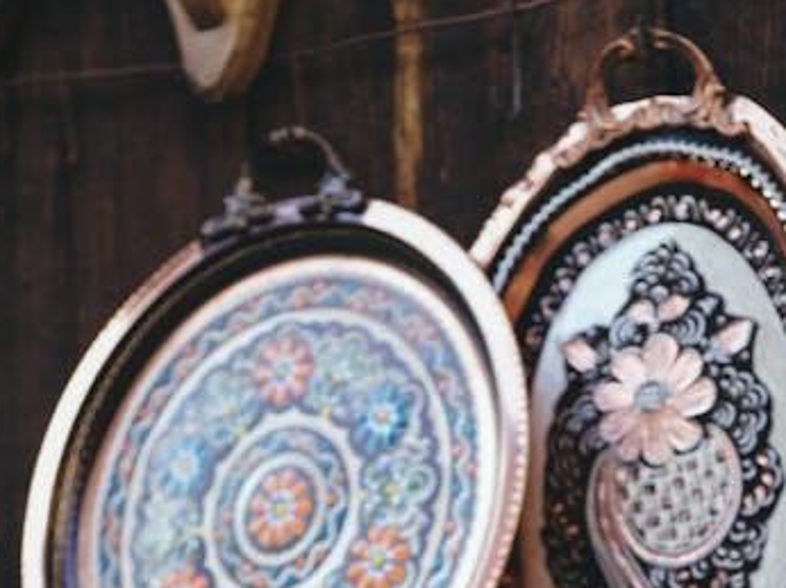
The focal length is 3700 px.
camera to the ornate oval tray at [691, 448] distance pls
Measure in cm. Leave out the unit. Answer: 163
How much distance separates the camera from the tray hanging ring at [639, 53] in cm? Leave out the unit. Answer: 164
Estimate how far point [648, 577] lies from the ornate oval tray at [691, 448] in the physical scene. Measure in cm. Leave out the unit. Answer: 6
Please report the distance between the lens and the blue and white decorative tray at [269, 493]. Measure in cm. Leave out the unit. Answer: 176
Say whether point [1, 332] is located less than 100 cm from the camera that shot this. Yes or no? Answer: No
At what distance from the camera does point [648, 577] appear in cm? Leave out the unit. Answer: 163
